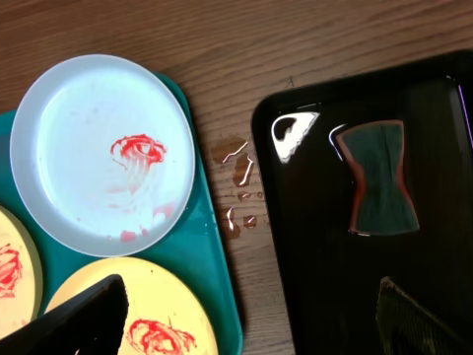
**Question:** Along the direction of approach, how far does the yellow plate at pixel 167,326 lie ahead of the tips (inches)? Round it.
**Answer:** 6 in more.

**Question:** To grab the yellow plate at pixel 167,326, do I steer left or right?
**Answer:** Left, judging by the image.

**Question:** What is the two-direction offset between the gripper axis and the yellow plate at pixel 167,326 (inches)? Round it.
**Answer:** Shift 3 in to the left and 7 in down.

